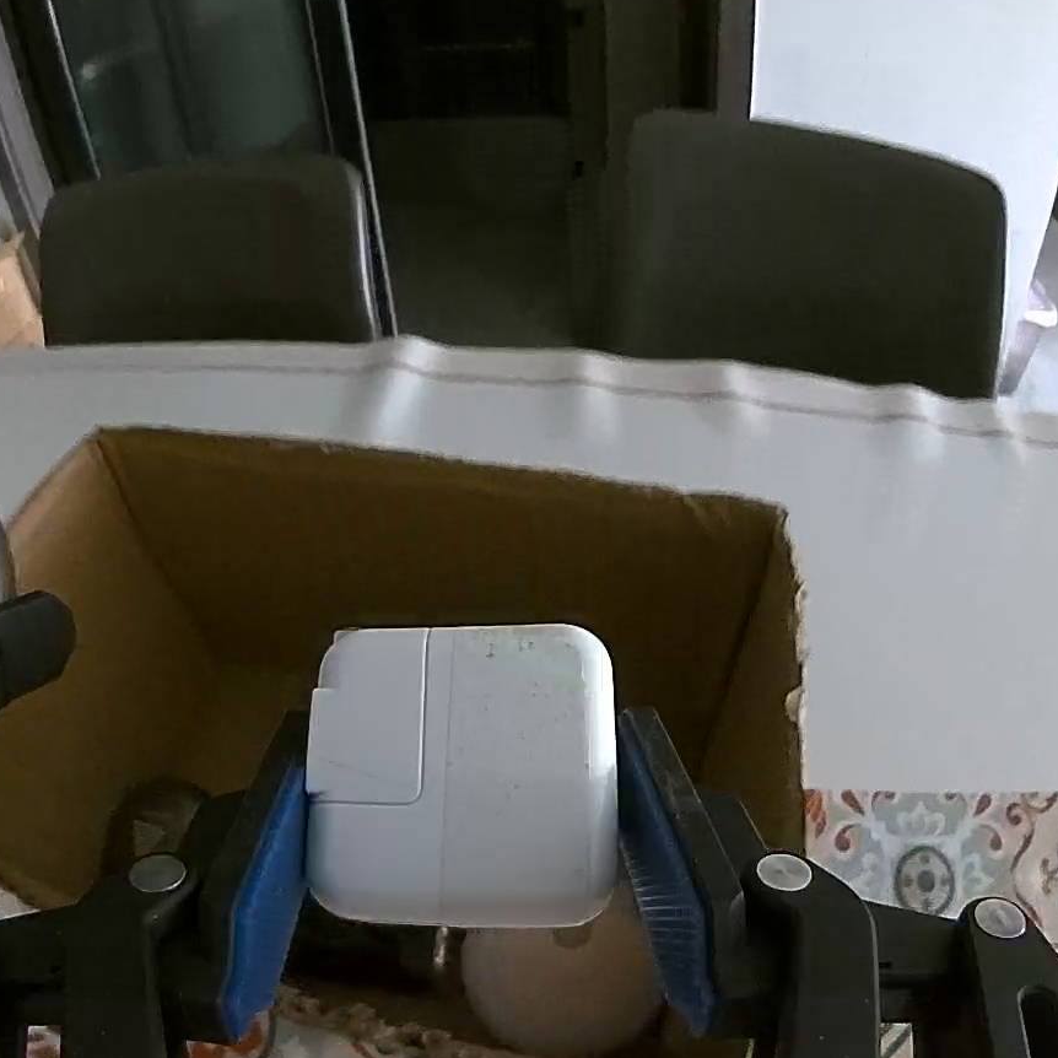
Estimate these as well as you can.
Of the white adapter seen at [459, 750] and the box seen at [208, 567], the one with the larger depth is the box.
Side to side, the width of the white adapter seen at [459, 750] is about 43 millimetres.
